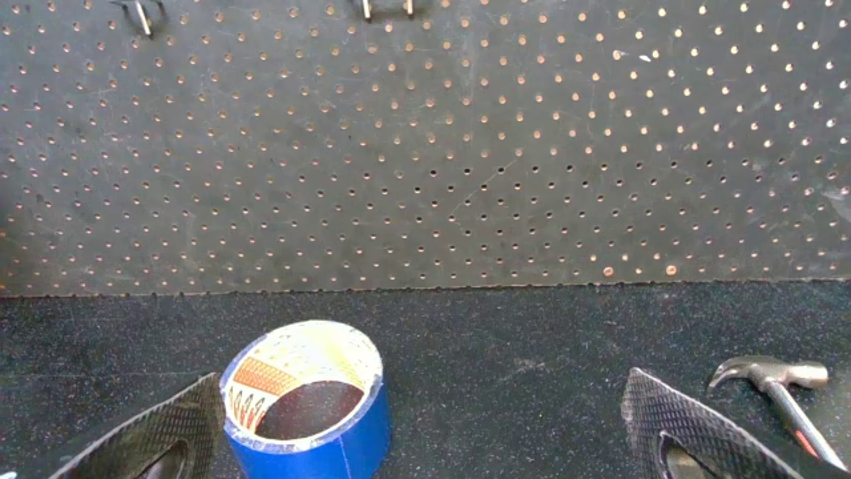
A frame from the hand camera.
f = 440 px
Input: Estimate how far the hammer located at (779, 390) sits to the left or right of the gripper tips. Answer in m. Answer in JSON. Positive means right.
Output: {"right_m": 0.208}
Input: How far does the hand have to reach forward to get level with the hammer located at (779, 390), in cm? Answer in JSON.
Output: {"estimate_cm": 11.4}
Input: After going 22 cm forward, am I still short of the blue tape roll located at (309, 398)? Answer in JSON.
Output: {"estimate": false}
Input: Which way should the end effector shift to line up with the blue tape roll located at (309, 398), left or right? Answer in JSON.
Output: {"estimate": "left"}
